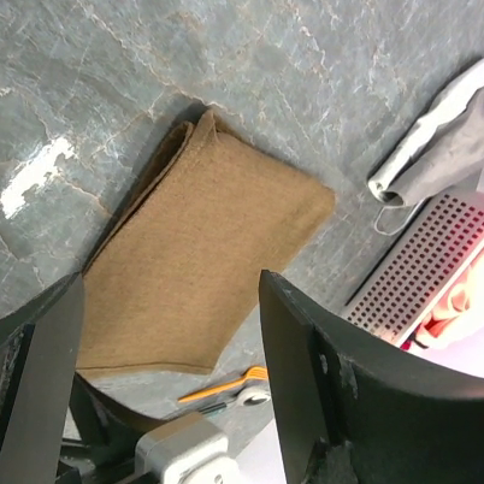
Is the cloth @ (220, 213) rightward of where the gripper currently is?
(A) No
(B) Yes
B
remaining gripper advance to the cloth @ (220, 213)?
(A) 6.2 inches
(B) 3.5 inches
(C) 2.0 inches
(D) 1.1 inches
A
